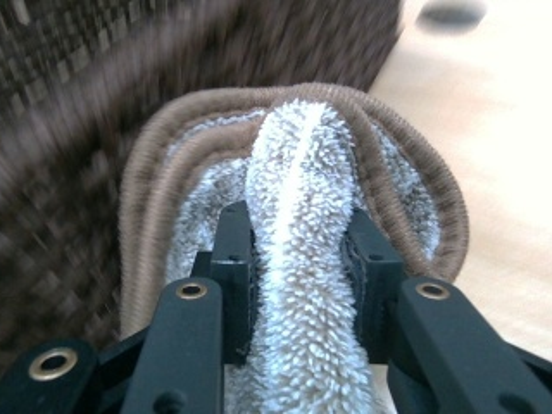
Query: What's the distance from my viewpoint to the fluffy grey brown-trimmed towel at (x=297, y=225)?
Options: 1.0 in | 1.8 in | 6.0 in | 3.3 in
Result: 3.3 in
Query: What's the distance from my viewpoint to the spot at (x=364, y=359)?
Options: 3.0 in | 1.6 in
Result: 3.0 in
Query: In this picture, how far from the camera is the spot at (x=414, y=306)?
Options: 1.2 in | 2.6 in | 1.8 in
Result: 2.6 in
Query: Find how much deeper the spot at (x=349, y=359) is than the spot at (x=83, y=395) in this image.
Options: 0.8 in | 0.4 in
Result: 0.8 in
Query: What's the distance between the spot at (x=83, y=395) and the spot at (x=414, y=306)?
Options: 2.1 in | 8.0 in | 3.3 in | 5.2 in
Result: 2.1 in
Query: Does the camera see the spot at (x=302, y=175) at a greater distance than the spot at (x=402, y=218)?
Options: No | Yes
Result: No
Query: camera to the spot at (x=342, y=107) distance pls
Options: 16.6 in | 3.8 in | 6.2 in | 10.1 in
Result: 3.8 in
Query: Between the spot at (x=402, y=218) and the fluffy grey brown-trimmed towel at (x=297, y=225), what's the distance?
Options: 2.8 in | 1.6 in | 0.5 in | 0.9 in
Result: 1.6 in
